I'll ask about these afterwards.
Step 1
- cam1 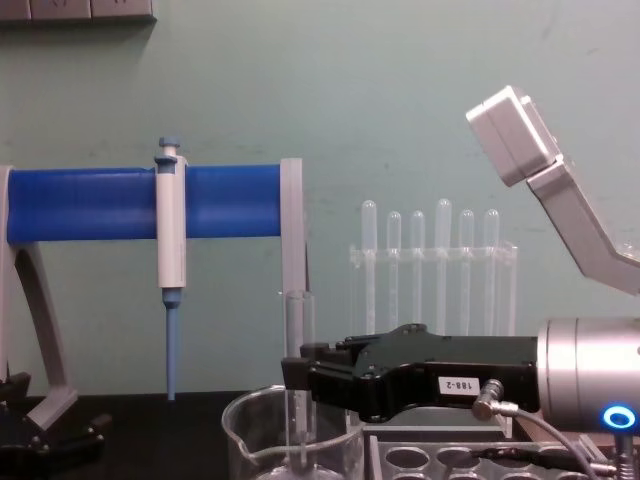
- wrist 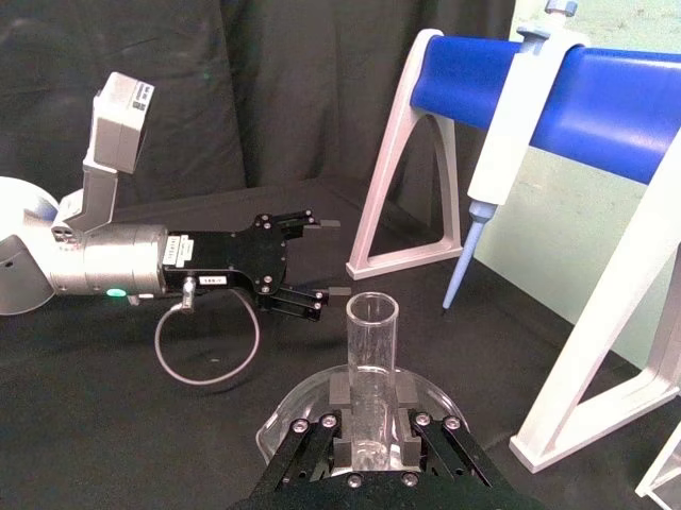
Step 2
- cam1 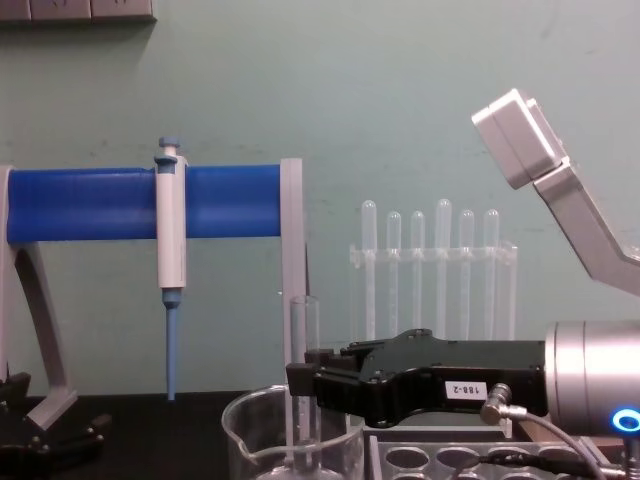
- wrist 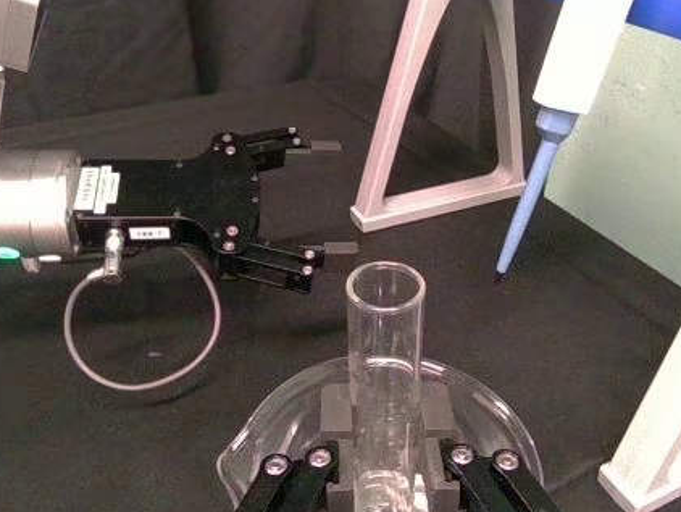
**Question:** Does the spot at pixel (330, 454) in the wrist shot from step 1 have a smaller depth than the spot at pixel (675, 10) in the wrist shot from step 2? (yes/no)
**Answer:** yes

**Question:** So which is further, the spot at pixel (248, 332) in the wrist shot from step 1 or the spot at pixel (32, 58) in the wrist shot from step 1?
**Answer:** spot at pixel (32, 58) in the wrist shot from step 1

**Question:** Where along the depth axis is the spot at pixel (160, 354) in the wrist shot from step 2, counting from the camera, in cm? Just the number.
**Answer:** 40

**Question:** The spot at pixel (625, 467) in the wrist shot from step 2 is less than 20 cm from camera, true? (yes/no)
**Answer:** no

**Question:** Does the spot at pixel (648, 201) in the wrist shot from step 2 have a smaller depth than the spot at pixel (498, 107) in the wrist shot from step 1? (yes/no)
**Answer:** no

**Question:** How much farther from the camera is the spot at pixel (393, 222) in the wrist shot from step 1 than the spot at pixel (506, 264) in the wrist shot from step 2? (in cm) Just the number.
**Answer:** 28

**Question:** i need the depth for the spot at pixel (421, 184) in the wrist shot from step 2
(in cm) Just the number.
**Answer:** 58

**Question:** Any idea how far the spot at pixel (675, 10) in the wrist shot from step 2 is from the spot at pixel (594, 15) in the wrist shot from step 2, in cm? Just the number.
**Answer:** 3

